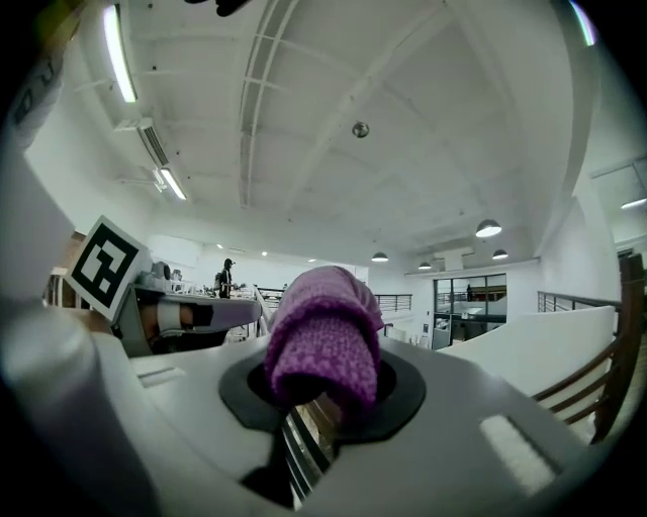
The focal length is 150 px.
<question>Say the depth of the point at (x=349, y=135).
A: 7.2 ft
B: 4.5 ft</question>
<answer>A</answer>
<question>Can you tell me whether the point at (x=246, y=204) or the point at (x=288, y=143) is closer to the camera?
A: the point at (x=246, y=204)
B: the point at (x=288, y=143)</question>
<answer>B</answer>
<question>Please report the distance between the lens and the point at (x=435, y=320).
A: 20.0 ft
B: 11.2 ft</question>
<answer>A</answer>
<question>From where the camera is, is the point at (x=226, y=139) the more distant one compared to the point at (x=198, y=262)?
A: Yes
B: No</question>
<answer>B</answer>
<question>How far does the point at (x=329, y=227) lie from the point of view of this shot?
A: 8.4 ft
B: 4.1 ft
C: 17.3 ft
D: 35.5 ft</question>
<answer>C</answer>
